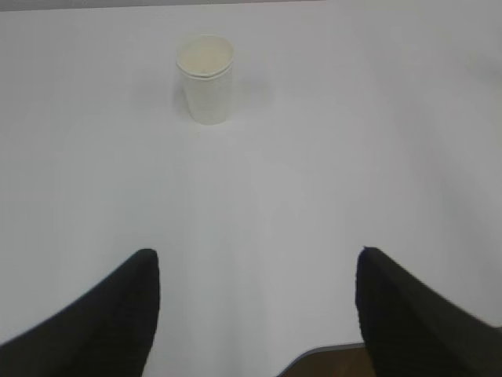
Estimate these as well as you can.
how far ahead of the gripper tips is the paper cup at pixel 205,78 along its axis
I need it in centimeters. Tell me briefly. Estimated 33.2 cm.
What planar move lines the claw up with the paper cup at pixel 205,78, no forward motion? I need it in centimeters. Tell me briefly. Go 5.4 cm to the left and 2.0 cm up.
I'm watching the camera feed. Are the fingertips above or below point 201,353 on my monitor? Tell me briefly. In the photo, the fingertips are above point 201,353.
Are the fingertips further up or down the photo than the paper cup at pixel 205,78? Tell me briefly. In the photo, the fingertips appear further down.
